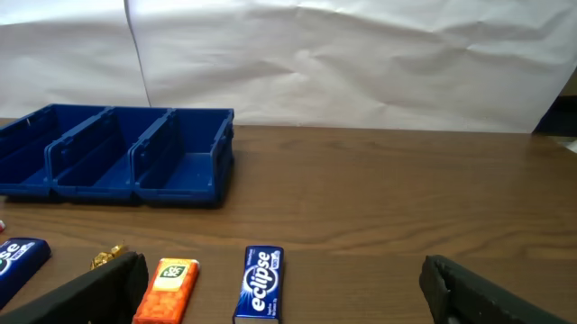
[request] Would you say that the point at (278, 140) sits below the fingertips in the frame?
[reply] No.
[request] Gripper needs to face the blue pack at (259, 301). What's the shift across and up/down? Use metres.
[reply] 0.024 m to the left, 0.138 m down.
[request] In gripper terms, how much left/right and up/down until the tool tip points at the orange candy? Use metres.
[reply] 0.105 m to the left, 0.145 m down.
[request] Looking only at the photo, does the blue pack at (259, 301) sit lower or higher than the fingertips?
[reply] Lower.
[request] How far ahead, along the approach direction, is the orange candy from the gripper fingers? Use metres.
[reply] Approximately 0.089 m.
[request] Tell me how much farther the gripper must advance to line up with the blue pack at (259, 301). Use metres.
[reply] Approximately 0.084 m.
